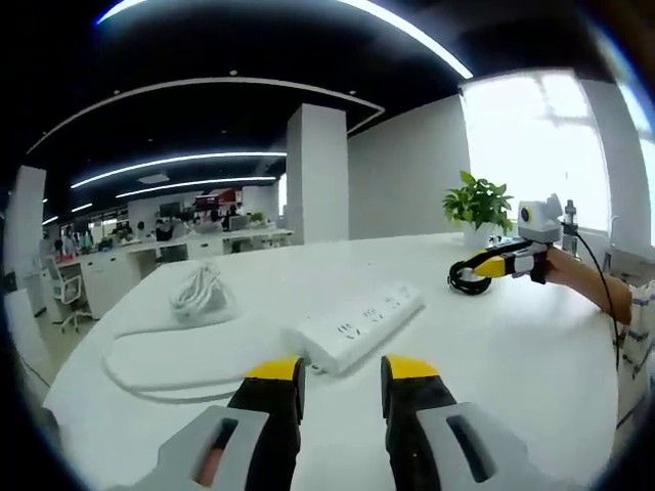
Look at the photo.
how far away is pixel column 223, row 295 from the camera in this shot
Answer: ~0.34 m.
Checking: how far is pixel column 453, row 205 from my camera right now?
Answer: ~0.96 m.
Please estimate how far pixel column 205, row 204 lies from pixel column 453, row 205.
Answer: ~5.25 m.
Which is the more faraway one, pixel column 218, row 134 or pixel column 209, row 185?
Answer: Pixel column 209, row 185.
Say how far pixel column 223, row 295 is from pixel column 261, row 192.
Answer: ~5.38 m.
